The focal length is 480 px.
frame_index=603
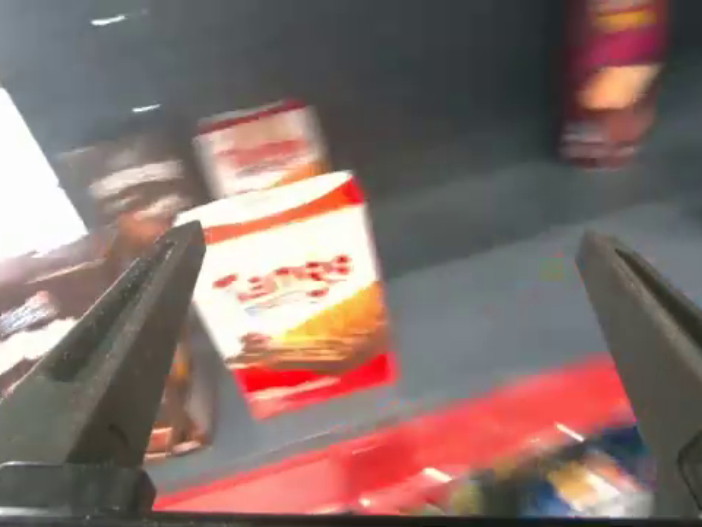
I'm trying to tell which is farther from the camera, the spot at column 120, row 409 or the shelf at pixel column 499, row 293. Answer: The shelf at pixel column 499, row 293
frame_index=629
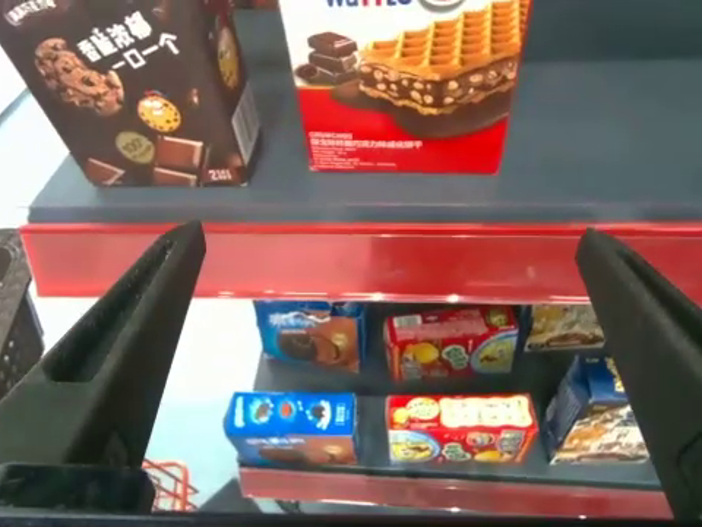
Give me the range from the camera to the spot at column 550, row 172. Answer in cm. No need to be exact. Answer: 22 centimeters
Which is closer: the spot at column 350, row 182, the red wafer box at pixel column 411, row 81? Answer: The red wafer box at pixel column 411, row 81
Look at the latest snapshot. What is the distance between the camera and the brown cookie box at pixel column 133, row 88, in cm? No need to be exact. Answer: 20 centimeters
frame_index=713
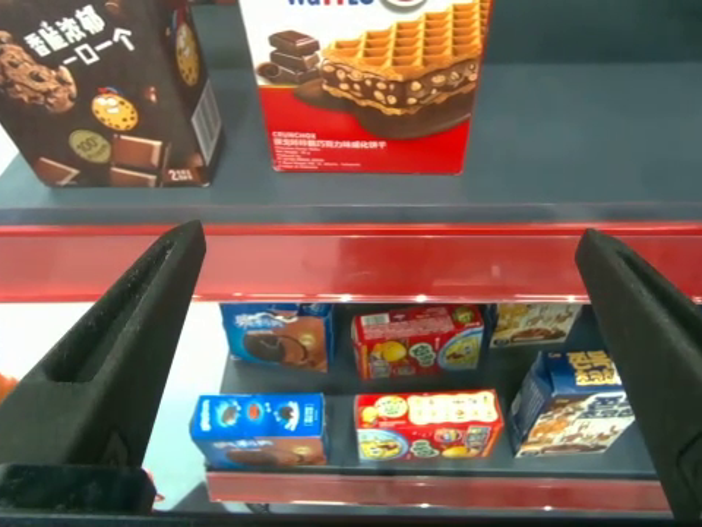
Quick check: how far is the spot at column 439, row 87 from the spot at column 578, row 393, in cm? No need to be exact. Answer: 32 centimeters
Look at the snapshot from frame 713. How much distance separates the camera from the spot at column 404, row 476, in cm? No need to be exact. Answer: 49 centimeters
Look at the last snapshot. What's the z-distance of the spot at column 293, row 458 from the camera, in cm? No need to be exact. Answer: 48 centimeters
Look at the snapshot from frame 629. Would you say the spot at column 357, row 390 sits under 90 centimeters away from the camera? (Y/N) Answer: Y
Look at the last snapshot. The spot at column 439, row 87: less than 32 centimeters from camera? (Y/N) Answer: Y
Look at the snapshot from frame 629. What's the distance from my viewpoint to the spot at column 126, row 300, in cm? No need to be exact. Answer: 10 centimeters
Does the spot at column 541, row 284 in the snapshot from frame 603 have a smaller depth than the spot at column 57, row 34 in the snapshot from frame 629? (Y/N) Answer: N
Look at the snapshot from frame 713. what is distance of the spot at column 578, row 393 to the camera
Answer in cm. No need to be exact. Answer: 40 centimeters
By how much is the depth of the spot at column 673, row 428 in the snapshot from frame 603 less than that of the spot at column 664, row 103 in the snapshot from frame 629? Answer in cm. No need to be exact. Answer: 17 centimeters
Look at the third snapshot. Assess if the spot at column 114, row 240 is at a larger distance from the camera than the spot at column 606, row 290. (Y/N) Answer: Y
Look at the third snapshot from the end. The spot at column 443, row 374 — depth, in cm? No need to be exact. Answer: 30 centimeters
